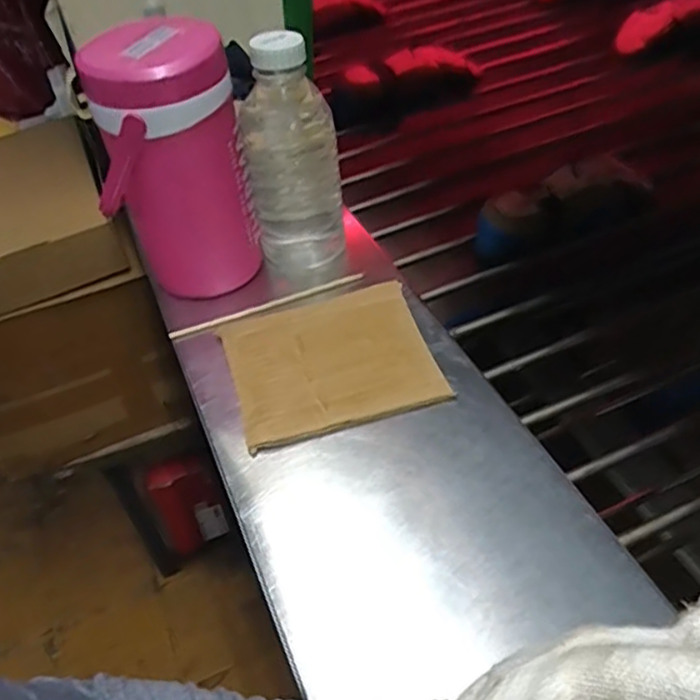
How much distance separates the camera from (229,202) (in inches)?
24.43

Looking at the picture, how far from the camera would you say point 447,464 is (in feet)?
1.672

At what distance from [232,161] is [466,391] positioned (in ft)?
0.960

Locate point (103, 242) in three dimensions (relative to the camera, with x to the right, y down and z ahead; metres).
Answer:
(-0.294, -0.128, 0.782)

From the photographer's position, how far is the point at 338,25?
48.98 inches

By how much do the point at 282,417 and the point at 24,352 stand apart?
48.1 cm

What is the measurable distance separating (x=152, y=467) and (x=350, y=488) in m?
0.686

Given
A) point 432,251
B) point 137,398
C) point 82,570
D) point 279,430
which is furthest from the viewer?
point 82,570

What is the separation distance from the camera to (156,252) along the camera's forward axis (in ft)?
2.143

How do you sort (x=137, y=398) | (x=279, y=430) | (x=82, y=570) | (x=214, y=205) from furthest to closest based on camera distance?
(x=82, y=570)
(x=137, y=398)
(x=214, y=205)
(x=279, y=430)

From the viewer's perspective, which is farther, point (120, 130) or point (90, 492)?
point (90, 492)

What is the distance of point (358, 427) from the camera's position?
1.772 feet

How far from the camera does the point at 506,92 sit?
3.415ft

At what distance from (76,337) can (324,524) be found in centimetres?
53.6

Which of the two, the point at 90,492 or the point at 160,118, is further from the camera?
the point at 90,492

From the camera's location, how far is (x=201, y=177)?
58.7cm

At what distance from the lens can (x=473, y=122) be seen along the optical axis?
1.007 metres

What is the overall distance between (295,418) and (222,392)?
0.076m

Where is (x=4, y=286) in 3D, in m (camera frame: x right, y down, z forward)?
(-0.408, -0.075, 0.774)

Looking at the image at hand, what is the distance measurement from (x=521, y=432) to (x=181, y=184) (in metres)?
0.365

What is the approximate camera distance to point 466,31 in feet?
4.110

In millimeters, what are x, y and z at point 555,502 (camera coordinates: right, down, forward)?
(150, 111, 478)

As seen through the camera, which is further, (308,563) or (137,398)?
(137,398)
